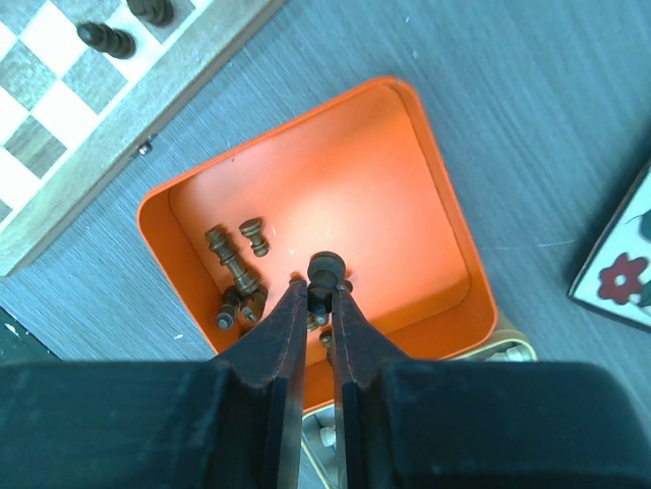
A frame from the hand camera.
sensor-to-surface at x=504, y=355 distance (inches): 11.9
3D dist the surface at x=442, y=410 to the surface at x=175, y=49 (inches): 10.4
measured distance the surface at x=3, y=229 to the surface at x=504, y=355 (inches): 14.7
depth of the surface at x=35, y=138 (inches): 10.0
the surface at x=442, y=410 z-depth (inches): 1.3
depth at the surface at x=3, y=229 (inches): 10.8
lens-to-surface at x=175, y=49 distance (inches): 9.4
